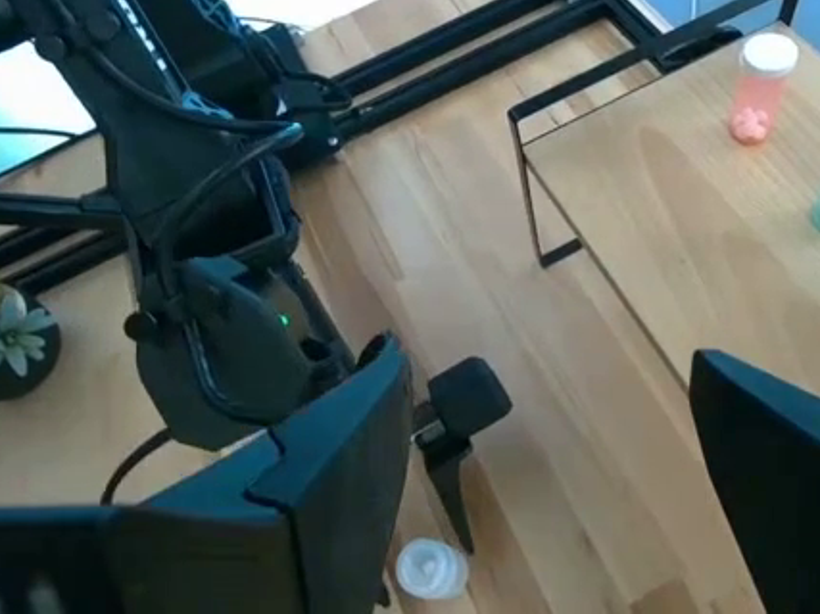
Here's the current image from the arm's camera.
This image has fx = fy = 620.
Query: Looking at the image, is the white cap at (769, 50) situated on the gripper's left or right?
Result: Right, as far as I can tell.
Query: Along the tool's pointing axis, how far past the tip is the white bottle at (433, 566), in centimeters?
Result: Around 18.3 centimeters forward.
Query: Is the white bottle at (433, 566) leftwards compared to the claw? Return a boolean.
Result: True
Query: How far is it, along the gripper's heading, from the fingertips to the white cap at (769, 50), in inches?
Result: I'd say 9.6 inches.
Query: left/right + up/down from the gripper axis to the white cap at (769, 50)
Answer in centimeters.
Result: Shift 12.6 centimeters right and 4.9 centimeters up.
